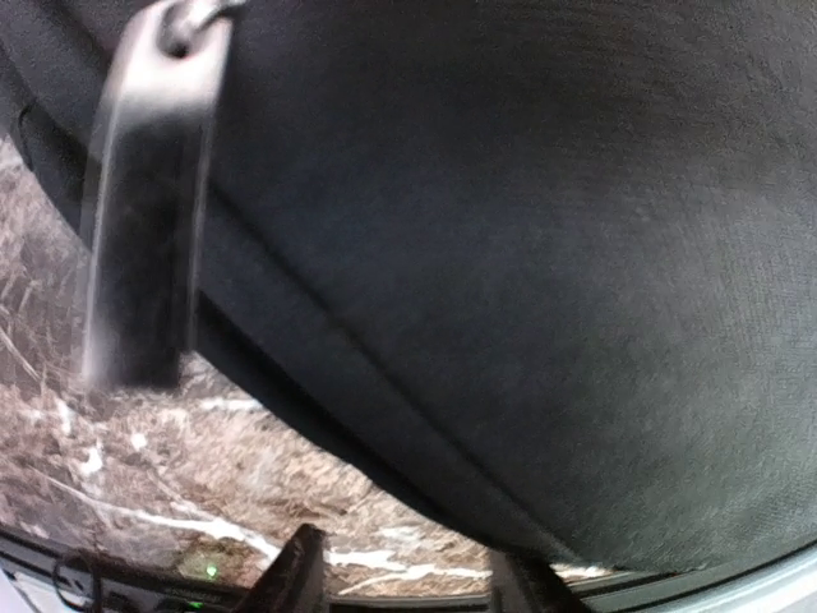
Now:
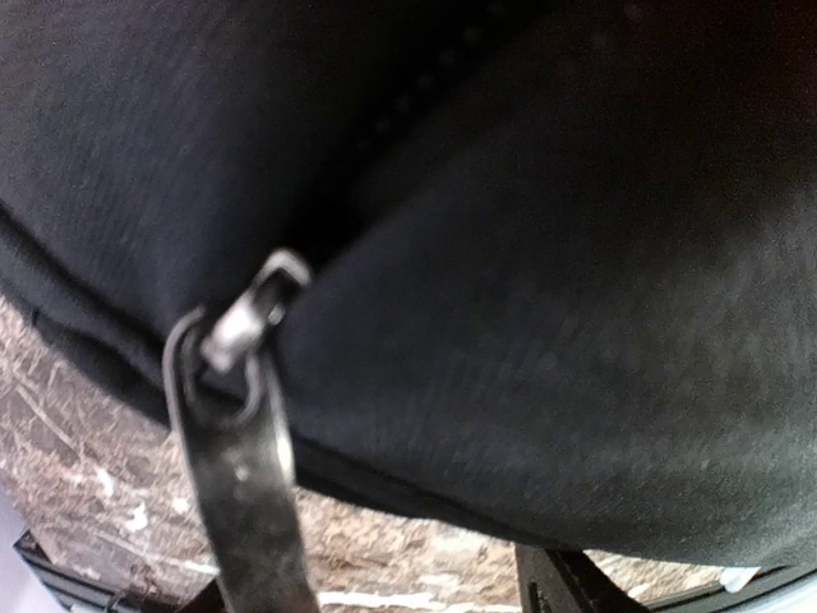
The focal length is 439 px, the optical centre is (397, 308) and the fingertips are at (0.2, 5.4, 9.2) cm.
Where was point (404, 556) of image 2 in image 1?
[364, 501]
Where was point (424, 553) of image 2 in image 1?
[385, 498]
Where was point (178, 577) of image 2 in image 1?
[129, 531]
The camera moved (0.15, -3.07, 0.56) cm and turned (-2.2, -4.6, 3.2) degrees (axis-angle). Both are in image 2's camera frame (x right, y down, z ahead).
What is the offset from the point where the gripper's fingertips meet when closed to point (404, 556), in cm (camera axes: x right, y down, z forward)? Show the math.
Same point in image 1: (364, 501)
Lens distortion: too large to triangulate
Estimated depth ≈ 15.9 cm
Right of the camera ≈ 0.3 cm
Down from the camera ≈ 10.1 cm
From the fingertips = (right, down, depth) - fingertips = (0.3, 10.1, 15.9) - (0.2, 5.4, 9.2) = (0.1, 4.7, 6.7) cm
If I closed now, would that point be between the fingertips? no
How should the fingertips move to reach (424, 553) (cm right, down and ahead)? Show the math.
Same point in image 1: (385, 498)
Lens distortion: too large to triangulate
Estimated depth ≈ 15.8 cm
Right of the camera ≈ 1.1 cm
Down from the camera ≈ 9.9 cm
From the fingertips = (right, down, depth) - fingertips = (1.1, 9.9, 15.8) - (0.2, 5.4, 9.2) = (0.9, 4.5, 6.6) cm
If I closed now, would that point be between the fingertips? no
